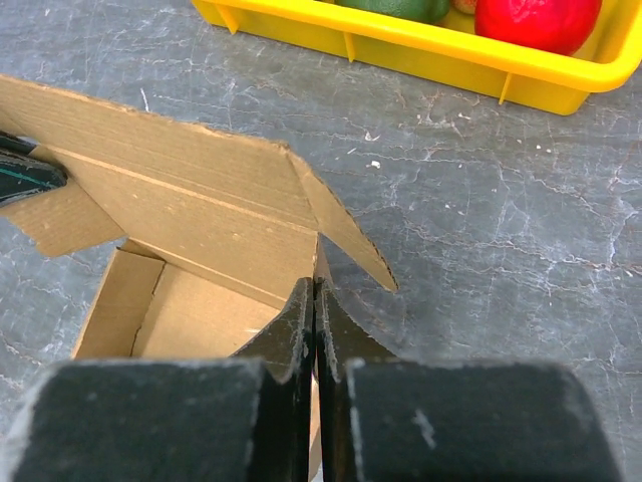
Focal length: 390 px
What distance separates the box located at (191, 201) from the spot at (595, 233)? 0.255 m
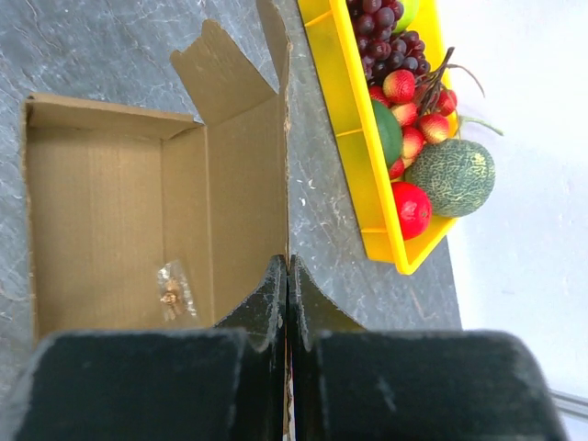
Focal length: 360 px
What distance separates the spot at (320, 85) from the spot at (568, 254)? 0.500 m
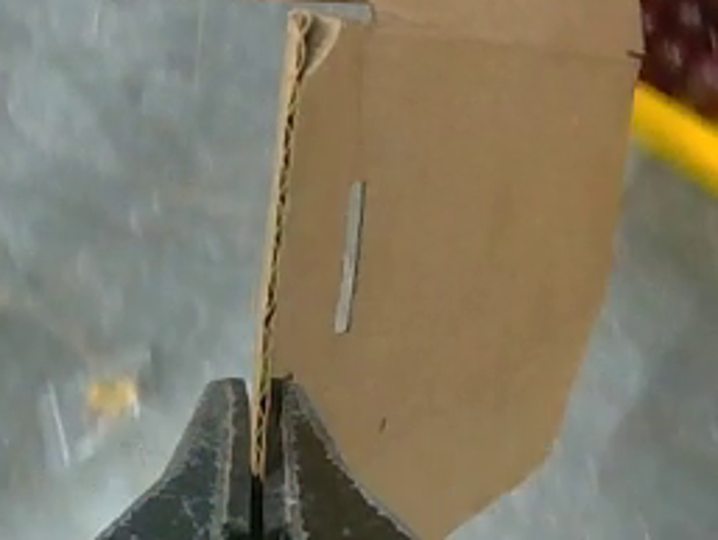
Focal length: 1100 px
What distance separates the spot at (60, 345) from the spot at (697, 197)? 0.308 m
